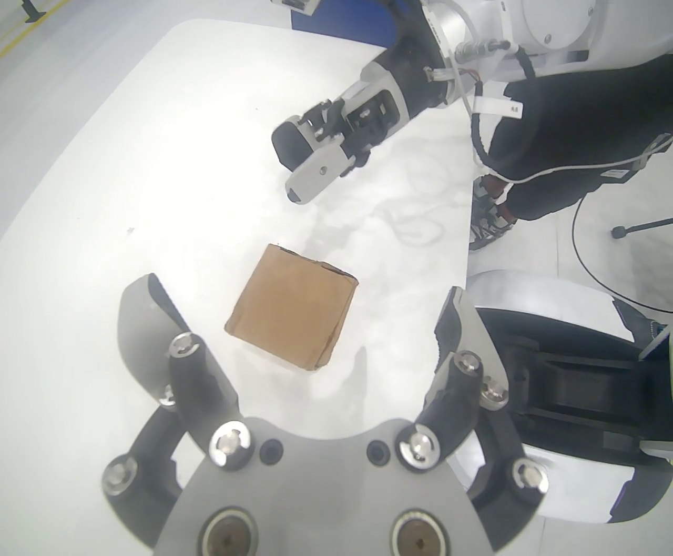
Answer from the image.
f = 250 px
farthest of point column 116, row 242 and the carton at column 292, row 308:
point column 116, row 242
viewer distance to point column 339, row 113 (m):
0.18
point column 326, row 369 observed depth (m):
0.26
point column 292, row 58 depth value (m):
0.43
